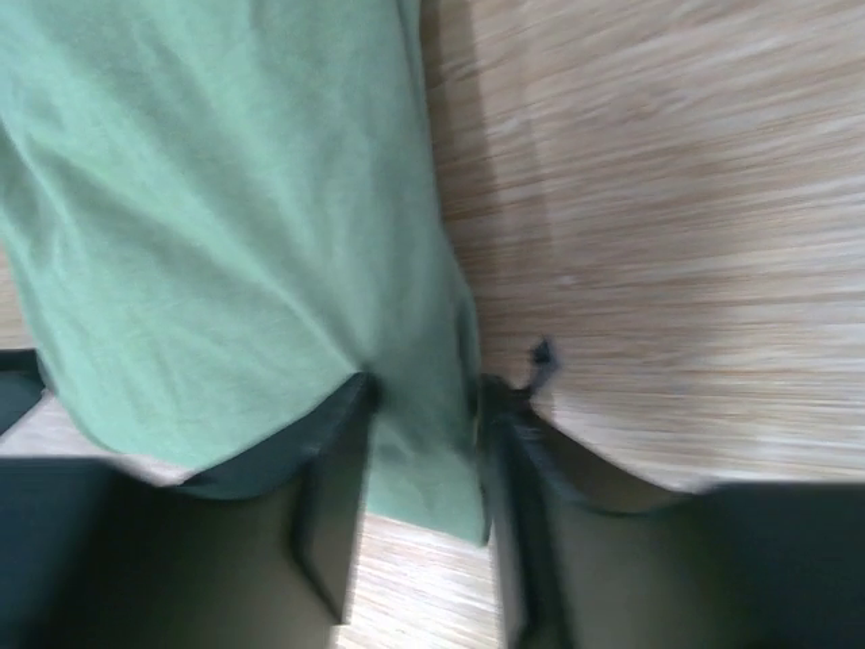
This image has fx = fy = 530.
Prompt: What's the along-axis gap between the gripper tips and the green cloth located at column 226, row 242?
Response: 1.7 inches

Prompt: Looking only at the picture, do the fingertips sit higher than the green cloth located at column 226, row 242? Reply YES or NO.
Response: NO

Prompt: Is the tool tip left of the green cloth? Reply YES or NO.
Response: NO

